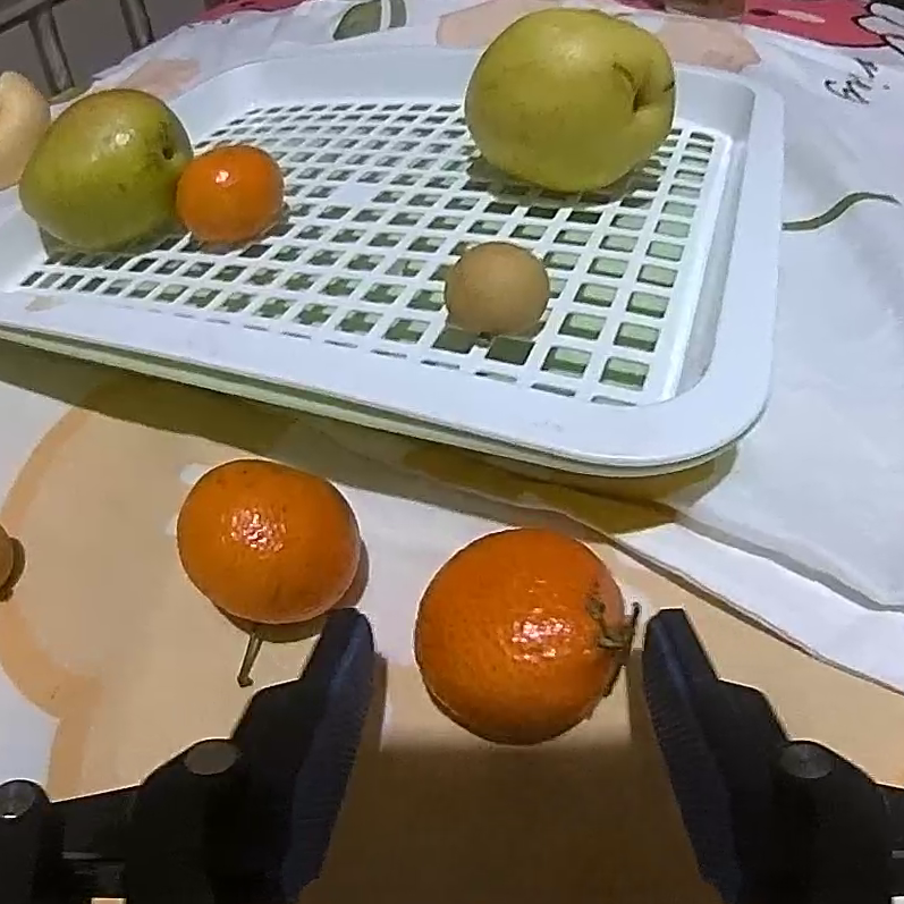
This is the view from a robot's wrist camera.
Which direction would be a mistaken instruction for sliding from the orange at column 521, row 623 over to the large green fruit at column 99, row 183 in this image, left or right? right
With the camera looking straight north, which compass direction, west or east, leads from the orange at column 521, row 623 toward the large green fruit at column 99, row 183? west
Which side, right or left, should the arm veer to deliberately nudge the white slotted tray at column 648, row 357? right
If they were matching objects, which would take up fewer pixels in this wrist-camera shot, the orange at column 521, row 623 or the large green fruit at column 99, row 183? the large green fruit
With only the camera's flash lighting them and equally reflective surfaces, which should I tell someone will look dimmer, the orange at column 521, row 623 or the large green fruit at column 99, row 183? the large green fruit
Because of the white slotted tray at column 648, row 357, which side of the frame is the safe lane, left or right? left
